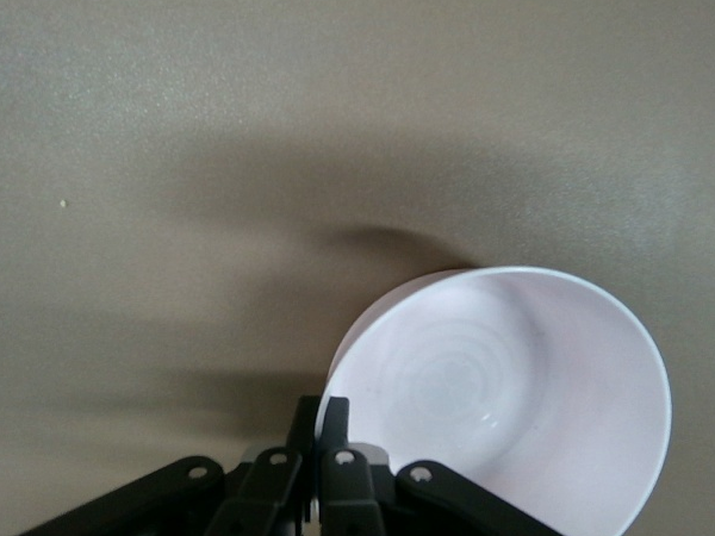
the depth at the bowl at (516, 393) in millimetres? Return JSON.
Answer: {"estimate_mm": 174}
the depth at the point at (53, 106) in millimetres? Return JSON.
Answer: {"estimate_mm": 137}
the depth at the point at (609, 27) in millimetres? Return JSON.
Answer: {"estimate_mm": 155}
the depth at the point at (641, 418) in millimetres? Return JSON.
Answer: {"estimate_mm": 145}
